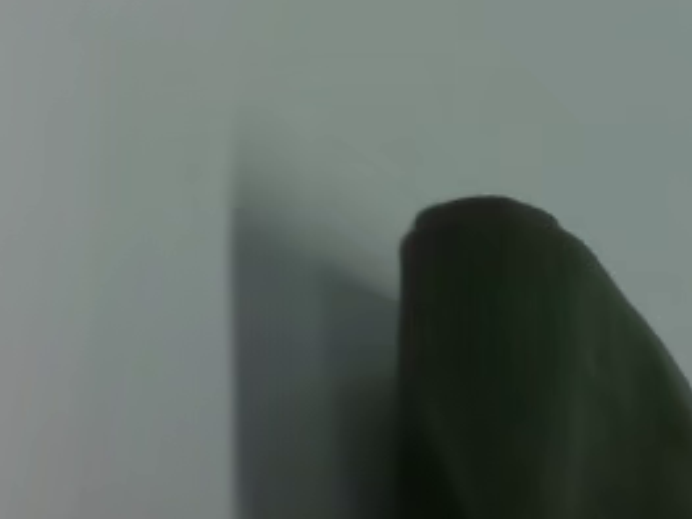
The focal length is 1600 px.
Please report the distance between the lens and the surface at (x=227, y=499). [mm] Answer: The camera is 207 mm from the surface at (x=227, y=499).
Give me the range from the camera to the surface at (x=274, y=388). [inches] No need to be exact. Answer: 9 in, roughly.
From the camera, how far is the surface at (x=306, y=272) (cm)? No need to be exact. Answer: Roughly 23 cm.
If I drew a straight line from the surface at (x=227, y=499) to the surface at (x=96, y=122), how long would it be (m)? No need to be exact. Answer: Just about 0.05 m.
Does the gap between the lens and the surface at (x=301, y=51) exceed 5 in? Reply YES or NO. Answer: YES
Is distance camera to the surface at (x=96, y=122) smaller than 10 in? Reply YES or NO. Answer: YES
